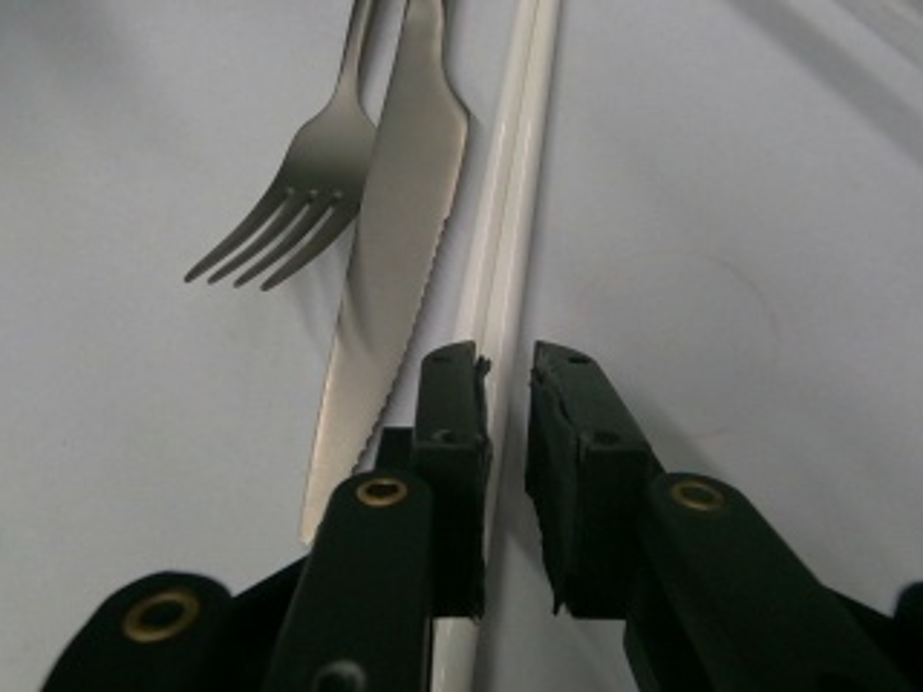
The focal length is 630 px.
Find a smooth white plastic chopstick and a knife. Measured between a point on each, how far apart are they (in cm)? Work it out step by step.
Smooth white plastic chopstick: pixel (488, 309), depth ≈ 12.9 cm
Knife: pixel (422, 125), depth ≈ 14.3 cm
Offset across the image ≈ 4.5 cm
Depth offset = 14.3 - 12.9 = 1.4 cm
Total distance = √(offset across the image² + depth offset²) = √(4.5² + 1.4²) = 4.7 cm
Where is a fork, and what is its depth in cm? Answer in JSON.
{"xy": [307, 206], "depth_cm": 14.3}
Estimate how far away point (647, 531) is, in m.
0.067
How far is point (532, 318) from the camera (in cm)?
12.8
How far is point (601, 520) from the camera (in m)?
0.072
